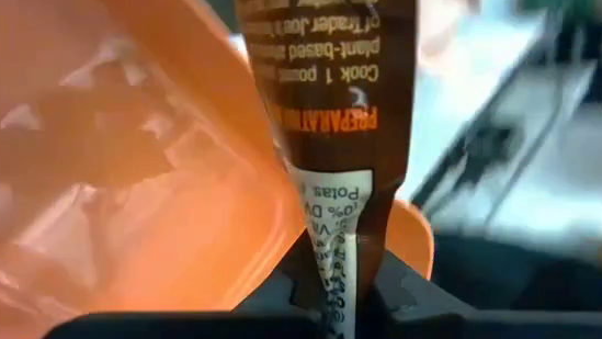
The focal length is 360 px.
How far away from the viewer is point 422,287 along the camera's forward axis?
0.214 ft

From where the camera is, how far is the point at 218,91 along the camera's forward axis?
21.3 centimetres

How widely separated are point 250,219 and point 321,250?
0.678 feet

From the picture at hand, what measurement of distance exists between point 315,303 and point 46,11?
21.0cm

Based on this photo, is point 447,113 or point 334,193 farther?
point 447,113

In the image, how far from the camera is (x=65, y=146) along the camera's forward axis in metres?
0.20

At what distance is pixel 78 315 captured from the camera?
21.2 cm

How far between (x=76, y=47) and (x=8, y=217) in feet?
0.32

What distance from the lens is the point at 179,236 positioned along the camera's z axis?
0.776ft

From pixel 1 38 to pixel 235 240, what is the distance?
6.92 inches

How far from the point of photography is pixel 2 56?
17.8 cm

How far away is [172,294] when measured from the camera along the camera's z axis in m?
0.24

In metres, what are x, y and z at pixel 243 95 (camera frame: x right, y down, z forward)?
(-0.032, -0.041, 0.202)

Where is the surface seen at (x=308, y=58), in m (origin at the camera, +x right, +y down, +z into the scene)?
(0.001, -0.017, 0.054)

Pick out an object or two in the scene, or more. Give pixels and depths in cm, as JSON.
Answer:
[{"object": "white printed seam strip", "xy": [340, 238], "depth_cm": 6.3}, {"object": "flat brown packet", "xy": [326, 90], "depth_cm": 5.5}]

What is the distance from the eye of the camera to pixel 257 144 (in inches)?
9.70

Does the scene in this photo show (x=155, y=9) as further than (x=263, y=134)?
No

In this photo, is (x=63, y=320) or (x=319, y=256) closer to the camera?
(x=319, y=256)
